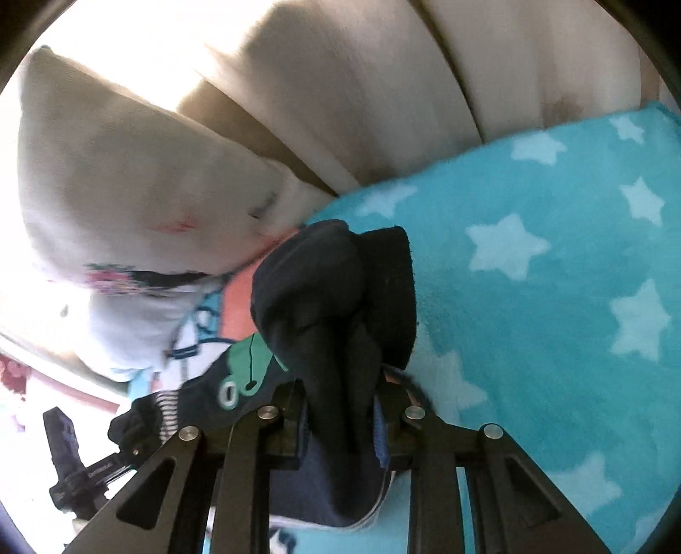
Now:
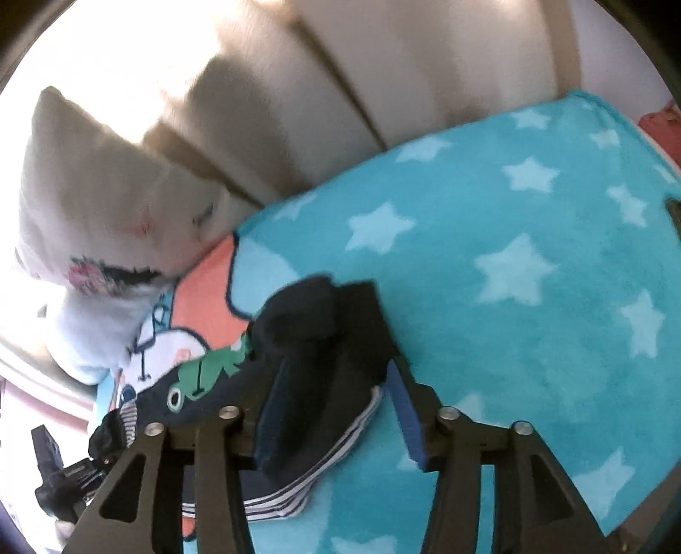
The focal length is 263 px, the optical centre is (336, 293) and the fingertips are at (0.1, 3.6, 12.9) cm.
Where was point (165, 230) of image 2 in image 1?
[211, 224]
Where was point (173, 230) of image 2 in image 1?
[222, 223]
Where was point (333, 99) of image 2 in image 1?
[436, 66]
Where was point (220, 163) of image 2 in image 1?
[286, 138]
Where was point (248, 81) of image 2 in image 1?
[327, 35]
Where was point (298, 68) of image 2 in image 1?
[393, 24]
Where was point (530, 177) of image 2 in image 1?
[644, 204]
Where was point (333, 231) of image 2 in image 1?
[447, 240]
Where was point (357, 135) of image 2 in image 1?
[457, 117]
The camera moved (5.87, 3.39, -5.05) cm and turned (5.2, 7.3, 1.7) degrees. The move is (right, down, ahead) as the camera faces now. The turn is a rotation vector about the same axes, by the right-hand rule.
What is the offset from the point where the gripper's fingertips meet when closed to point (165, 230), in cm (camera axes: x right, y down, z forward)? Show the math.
Same point in image 1: (211, 224)
Lens distortion: too large to triangulate
Estimated depth ≈ 23.9 cm
Right of the camera ≈ -18.8 cm
Down from the camera ≈ -7.0 cm
Offset = (right, down, depth) - fingertips = (-18.8, -7.0, 23.9) - (0.1, 3.6, 12.9) = (-18.9, -10.6, 11.0) cm
Between the fingers? no
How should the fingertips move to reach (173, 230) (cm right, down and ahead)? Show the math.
Same point in image 1: (222, 223)
Lens distortion: too large to triangulate
Estimated depth ≈ 24.7 cm
Right of the camera ≈ -18.3 cm
Down from the camera ≈ -7.1 cm
Offset = (right, down, depth) - fingertips = (-18.3, -7.1, 24.7) - (0.1, 3.6, 12.9) = (-18.4, -10.7, 11.8) cm
Between the fingers? no
